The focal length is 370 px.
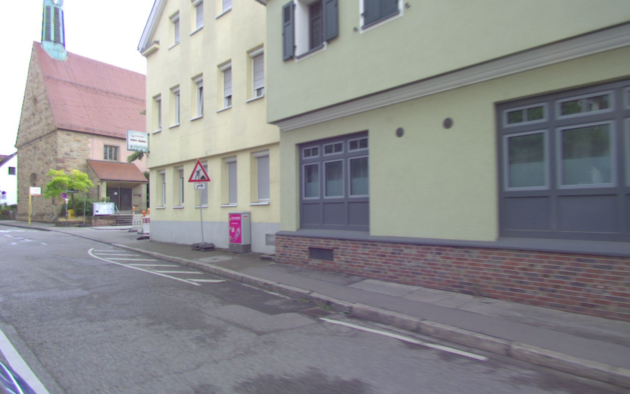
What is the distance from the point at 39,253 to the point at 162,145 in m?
5.62

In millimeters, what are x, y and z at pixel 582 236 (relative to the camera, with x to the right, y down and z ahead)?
(3556, 517, 4974)

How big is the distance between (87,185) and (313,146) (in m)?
30.6

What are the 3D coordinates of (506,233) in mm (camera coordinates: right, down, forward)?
(2892, 544, 5630)

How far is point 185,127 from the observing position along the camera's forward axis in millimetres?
13532

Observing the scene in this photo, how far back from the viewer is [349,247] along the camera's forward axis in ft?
24.7

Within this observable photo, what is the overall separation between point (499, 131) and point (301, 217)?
4.70 m

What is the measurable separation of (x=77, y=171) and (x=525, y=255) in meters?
41.3

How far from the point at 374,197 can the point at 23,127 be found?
50100mm

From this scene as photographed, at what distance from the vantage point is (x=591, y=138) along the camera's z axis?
530 cm

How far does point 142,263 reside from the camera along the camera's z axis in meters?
10.5

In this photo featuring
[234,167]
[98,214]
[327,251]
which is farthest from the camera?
[98,214]

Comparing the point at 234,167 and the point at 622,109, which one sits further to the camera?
the point at 234,167

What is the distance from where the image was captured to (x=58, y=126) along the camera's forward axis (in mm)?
35195

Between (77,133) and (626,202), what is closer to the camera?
(626,202)

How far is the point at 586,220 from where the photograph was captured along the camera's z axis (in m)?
5.00

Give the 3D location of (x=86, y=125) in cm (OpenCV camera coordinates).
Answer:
(-2362, -712, 3775)

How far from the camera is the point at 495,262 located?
5570 mm

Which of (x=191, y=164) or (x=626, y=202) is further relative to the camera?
(x=191, y=164)

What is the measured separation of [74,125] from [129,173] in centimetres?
668

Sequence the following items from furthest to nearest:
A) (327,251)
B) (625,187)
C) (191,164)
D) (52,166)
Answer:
(52,166) > (191,164) > (327,251) > (625,187)

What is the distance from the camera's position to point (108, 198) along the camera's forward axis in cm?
3286

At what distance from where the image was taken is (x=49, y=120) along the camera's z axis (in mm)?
36444
